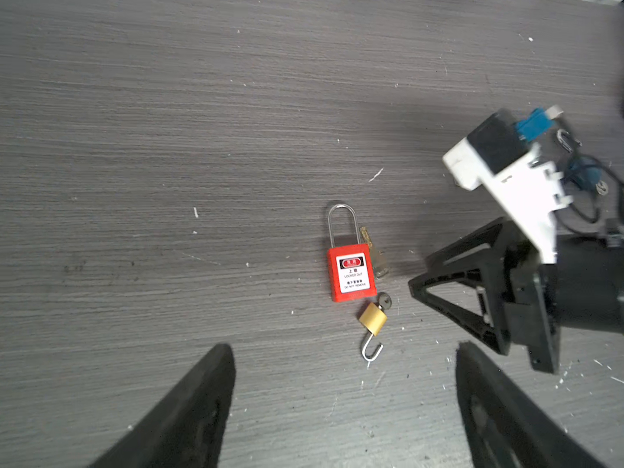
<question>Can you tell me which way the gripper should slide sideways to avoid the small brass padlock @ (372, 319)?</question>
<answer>left</answer>
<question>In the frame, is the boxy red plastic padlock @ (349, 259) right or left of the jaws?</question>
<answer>right</answer>
